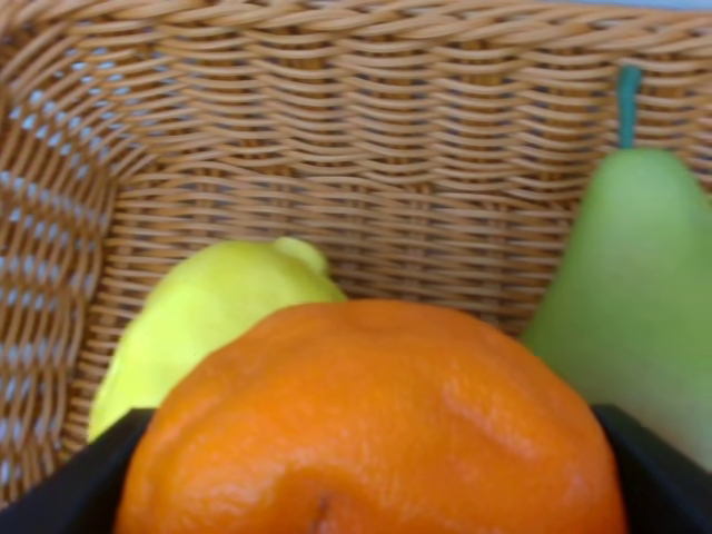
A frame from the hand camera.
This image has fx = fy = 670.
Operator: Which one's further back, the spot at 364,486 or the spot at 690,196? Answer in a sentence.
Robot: Depth comparison of the spot at 364,486 and the spot at 690,196: the farther is the spot at 690,196.
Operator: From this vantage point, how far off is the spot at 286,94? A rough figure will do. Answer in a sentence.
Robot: From the viewpoint of this photo, the spot at 286,94 is 199 mm away.
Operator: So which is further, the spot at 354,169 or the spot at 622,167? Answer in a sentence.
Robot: From the camera's viewpoint, the farther of the spot at 354,169 and the spot at 622,167 is the spot at 354,169.
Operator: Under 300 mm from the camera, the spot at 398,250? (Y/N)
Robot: Y
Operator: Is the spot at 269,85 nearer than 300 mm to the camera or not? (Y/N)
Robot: Y
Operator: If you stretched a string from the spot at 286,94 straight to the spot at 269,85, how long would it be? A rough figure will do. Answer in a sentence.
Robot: In the real scene, the spot at 286,94 and the spot at 269,85 are separated by 6 mm, point to point.
